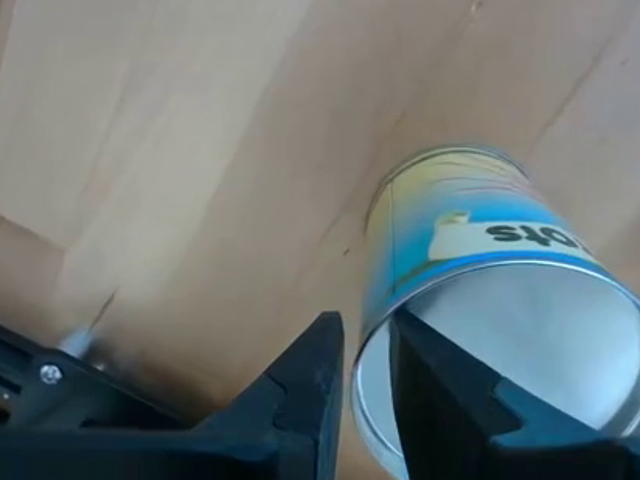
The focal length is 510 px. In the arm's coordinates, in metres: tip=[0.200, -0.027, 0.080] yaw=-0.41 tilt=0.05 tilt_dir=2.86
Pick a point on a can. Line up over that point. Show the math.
Can: at (479, 258)
Spot straight below the gripper: (361, 305)
Error right in the picture ≈ 0.022 m
Error up in the picture ≈ 0.018 m
Picture right, in the arm's axes = (cos(yaw), sin(yaw)) = (cos(-0.41), sin(-0.41)) = (0.917, -0.399)
Picture up, in the arm's axes = (-sin(yaw), cos(yaw)) = (0.399, 0.917)
Move = error right × picture right + error up × picture up = 0.022 × (0.917, -0.399) + 0.018 × (0.399, 0.917) = (0.027, 0.008) m
Target = tip + move = (0.200, -0.027) + (0.027, 0.008) = (0.227, -0.019) m
Length of the move = √(0.027² + 0.008²) = 0.028 m
Lined up before moving (within 0.02 m)? 0.028 ≥ 0.02, so no
